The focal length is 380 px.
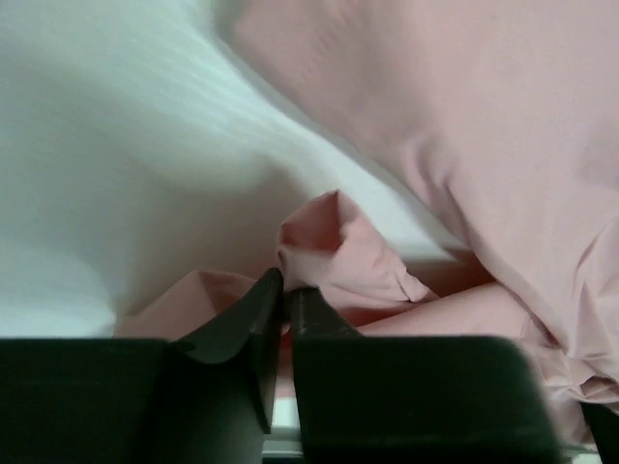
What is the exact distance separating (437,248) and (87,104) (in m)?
0.185

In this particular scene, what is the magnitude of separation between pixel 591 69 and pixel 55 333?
0.279m

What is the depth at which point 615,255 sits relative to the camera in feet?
0.825

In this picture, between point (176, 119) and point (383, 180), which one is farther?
point (383, 180)

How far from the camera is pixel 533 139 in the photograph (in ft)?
0.599

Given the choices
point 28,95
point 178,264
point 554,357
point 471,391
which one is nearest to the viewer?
point 471,391

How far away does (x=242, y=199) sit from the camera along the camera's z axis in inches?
6.50

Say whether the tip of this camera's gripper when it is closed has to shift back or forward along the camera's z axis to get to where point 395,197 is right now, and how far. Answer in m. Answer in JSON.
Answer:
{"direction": "forward", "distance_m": 0.037}

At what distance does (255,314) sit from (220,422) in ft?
0.127

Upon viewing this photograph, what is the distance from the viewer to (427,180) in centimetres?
17.6

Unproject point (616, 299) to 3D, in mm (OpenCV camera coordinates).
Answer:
(229, 46, 273)

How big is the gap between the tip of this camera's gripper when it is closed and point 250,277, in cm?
5.1

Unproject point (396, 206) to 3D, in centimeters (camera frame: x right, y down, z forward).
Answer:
(4.7, -1.5, 19.1)

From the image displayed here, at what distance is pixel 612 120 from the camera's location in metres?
0.186

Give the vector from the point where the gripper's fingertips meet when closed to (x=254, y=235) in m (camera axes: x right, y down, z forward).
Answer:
(-0.017, -0.017, 0.030)

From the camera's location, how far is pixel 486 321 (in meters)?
0.228

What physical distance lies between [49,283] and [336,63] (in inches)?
6.01

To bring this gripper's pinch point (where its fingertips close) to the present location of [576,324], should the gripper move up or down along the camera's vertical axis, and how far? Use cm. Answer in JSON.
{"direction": "down", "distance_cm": 4.8}

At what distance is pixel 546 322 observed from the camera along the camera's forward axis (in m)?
0.257

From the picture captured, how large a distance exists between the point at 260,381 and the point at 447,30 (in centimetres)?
13.6

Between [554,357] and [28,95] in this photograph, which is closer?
[28,95]

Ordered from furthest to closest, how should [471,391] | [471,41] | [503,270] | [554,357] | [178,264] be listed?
[554,357] > [503,270] > [178,264] > [471,41] > [471,391]

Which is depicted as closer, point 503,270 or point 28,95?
point 28,95

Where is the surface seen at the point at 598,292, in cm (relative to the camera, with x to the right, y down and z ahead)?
(20.9, 4.0, 26.5)

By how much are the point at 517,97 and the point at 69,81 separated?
0.579 feet

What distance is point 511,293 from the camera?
24.0 cm

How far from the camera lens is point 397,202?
189mm
